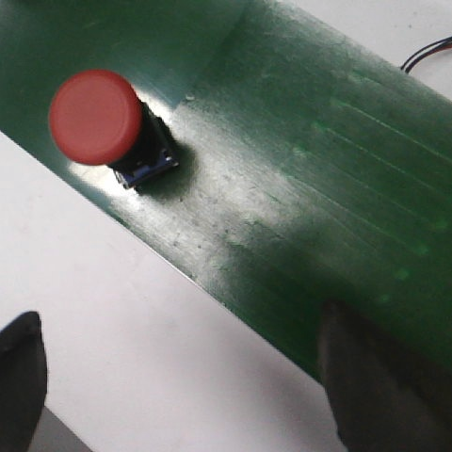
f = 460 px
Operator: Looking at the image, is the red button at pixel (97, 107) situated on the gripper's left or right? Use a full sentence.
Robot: Aligning the TCP with the red button at pixel (97, 107) requires a shift to the left.
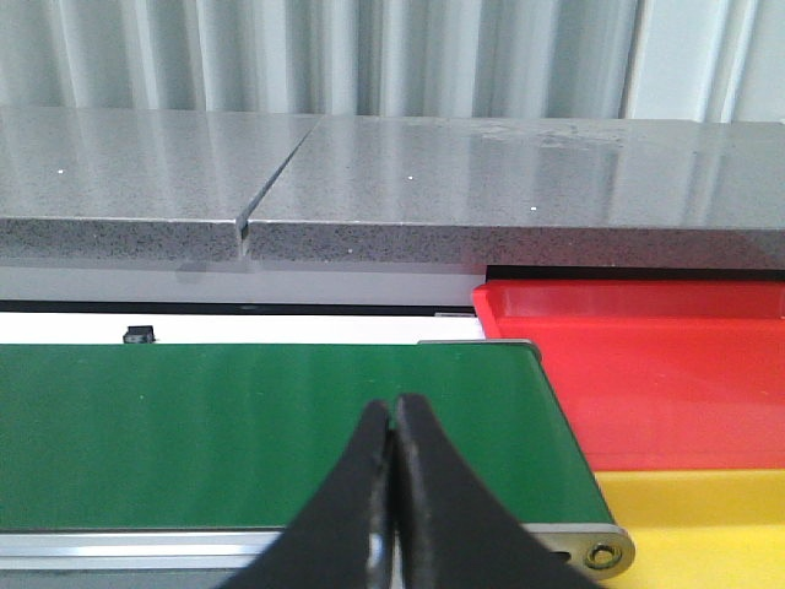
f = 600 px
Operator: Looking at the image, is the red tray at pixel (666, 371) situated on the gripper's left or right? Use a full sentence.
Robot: Aligning the TCP with the red tray at pixel (666, 371) requires a shift to the right.
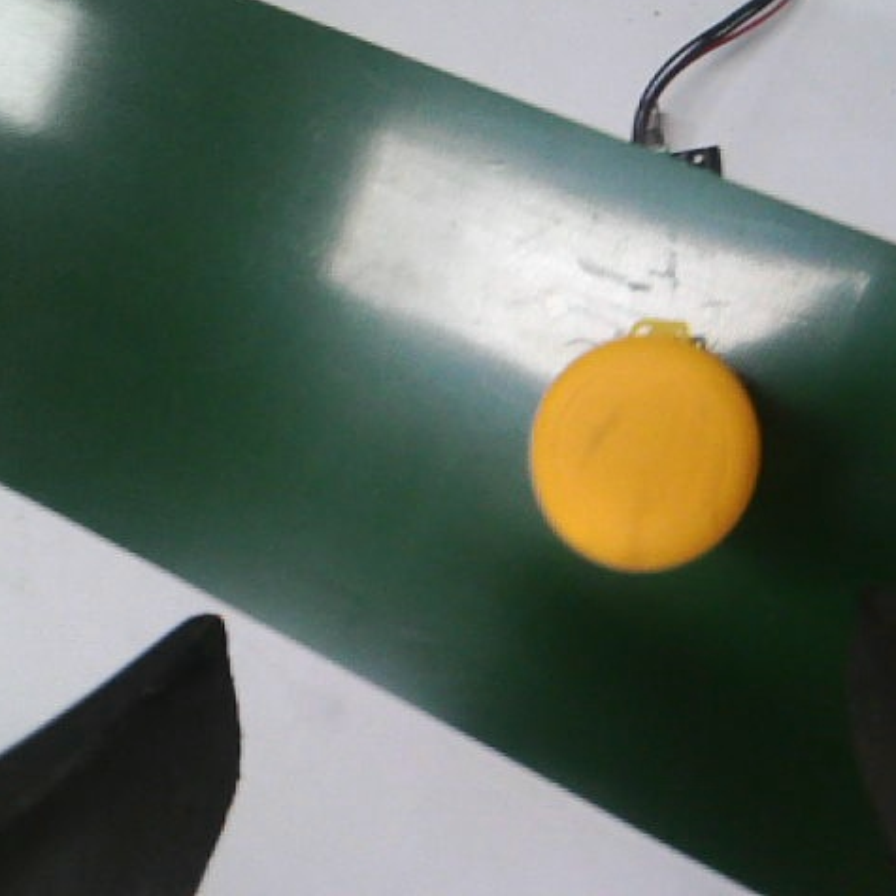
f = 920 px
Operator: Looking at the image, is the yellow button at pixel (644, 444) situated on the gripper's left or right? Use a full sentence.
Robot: Aligning the TCP with the yellow button at pixel (644, 444) requires a shift to the right.
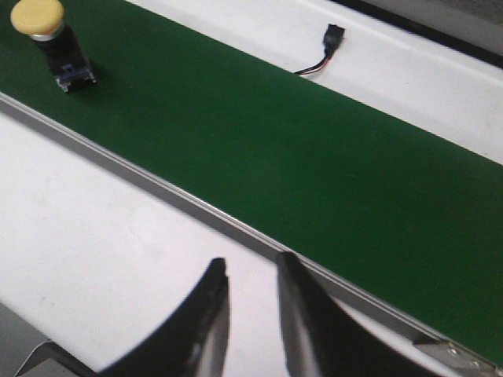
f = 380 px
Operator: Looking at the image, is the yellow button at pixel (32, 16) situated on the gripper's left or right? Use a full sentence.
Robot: Aligning the TCP with the yellow button at pixel (32, 16) requires a shift to the left.
